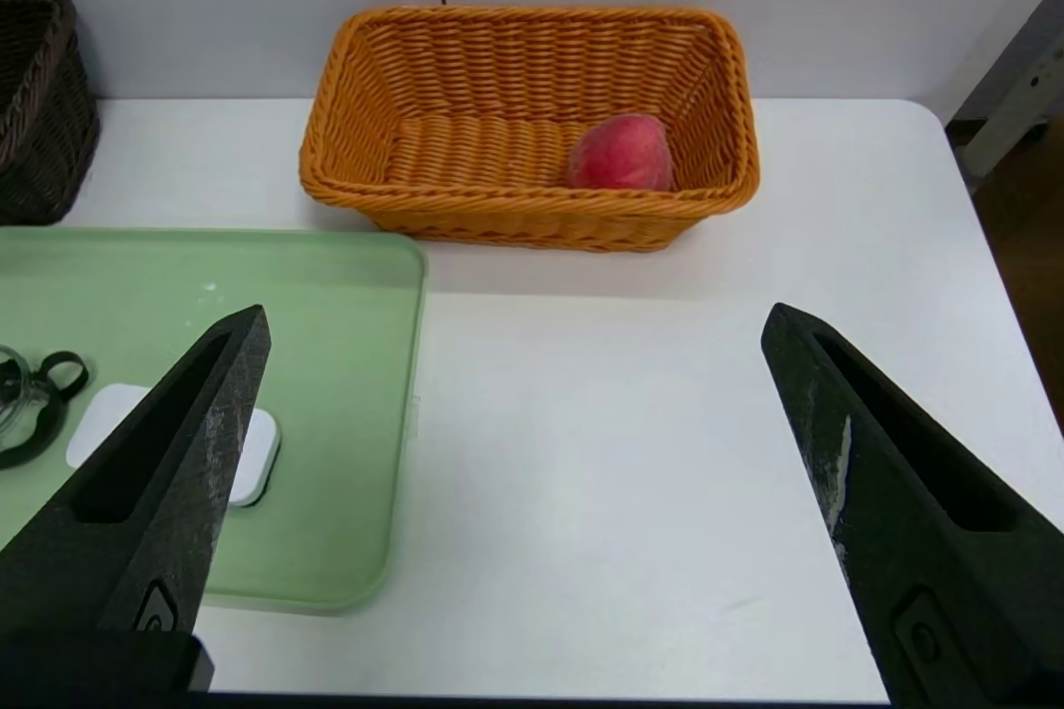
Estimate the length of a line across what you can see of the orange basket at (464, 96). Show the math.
Real span ≈ 29.3 cm
Edges: (308, 127), (754, 130)
Span in the image = √((754 − 308)² + (130 − 127)²) = 446 px
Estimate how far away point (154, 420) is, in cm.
8.8
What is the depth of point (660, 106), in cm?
51.6
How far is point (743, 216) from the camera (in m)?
0.489
